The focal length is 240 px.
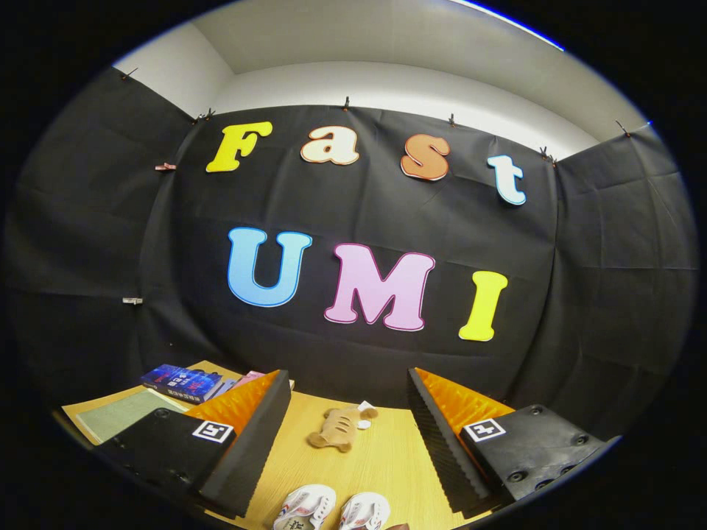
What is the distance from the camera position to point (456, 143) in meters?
0.85

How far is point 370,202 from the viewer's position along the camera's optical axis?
0.84m

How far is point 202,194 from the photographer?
91.1cm

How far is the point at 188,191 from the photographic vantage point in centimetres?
92.1

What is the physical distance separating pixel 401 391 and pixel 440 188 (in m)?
0.89

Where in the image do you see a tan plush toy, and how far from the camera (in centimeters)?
[339,427], 47.7 centimeters

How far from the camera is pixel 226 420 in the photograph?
0.07 m

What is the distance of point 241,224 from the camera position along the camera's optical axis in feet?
2.88

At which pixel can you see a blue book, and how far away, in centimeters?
(181, 381), 51.5 centimeters

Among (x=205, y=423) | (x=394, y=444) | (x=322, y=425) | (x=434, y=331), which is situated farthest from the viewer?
(x=434, y=331)

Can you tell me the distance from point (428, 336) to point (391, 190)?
0.62m

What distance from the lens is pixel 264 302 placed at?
84.1cm

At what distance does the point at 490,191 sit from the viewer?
82.5 cm

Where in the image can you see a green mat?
(115, 416)

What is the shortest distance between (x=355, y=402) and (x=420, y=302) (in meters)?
0.50

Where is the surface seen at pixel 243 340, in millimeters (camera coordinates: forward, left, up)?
(839, 435, -337)

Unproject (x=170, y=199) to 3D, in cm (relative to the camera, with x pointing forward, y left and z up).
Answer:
(93.6, 93.6, 39.7)

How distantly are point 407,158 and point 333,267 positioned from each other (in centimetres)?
56.8

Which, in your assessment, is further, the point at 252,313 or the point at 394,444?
the point at 252,313

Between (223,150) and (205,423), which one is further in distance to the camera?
(223,150)

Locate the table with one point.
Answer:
(384, 464)
